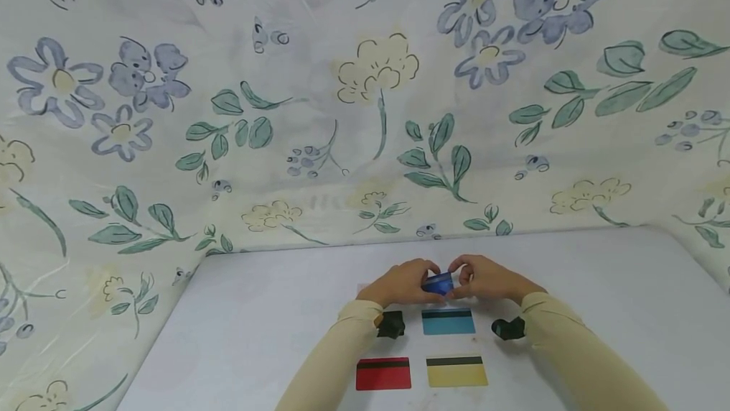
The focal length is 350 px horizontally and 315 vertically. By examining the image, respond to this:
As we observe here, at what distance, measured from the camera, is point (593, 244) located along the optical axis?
682 mm

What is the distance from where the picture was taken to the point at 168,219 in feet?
2.107

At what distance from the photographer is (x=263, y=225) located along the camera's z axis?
74.5cm

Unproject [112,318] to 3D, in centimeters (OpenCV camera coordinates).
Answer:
(-42.3, 21.0, 56.2)

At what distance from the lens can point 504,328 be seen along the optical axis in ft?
1.681

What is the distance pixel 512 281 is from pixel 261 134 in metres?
0.479

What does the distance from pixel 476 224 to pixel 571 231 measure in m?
0.187

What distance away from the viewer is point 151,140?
0.550 meters

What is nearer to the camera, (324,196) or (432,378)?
(432,378)

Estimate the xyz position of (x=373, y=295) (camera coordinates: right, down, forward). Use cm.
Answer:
(1.3, 16.0, 55.0)

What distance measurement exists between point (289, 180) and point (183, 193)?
197 mm

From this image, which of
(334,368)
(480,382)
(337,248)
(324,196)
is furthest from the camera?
(337,248)

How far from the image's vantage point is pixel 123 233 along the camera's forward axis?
22.69 inches

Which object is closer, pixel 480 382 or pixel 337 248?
pixel 480 382

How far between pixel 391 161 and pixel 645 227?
1.723 feet

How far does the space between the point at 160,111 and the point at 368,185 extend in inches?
14.33

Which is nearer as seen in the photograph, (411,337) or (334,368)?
(334,368)

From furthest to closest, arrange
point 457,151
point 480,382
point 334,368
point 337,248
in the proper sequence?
point 337,248
point 457,151
point 480,382
point 334,368

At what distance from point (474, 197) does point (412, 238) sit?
0.556ft

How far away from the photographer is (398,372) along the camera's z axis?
1.752 feet

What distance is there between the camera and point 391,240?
0.768 meters

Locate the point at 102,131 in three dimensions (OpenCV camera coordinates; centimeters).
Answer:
(-37.5, -11.7, 49.4)

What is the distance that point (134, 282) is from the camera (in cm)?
60.1
